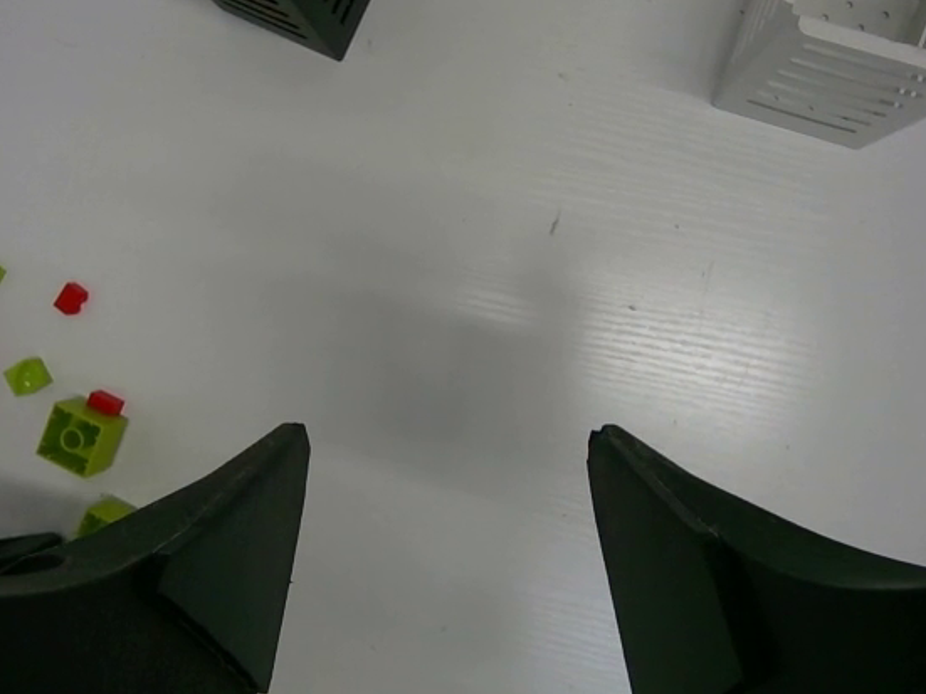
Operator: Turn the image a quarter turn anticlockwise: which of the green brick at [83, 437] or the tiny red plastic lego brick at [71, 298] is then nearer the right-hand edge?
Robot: the green brick
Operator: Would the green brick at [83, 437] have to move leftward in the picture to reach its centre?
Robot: no
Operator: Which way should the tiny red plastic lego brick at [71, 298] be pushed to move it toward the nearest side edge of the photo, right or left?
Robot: left
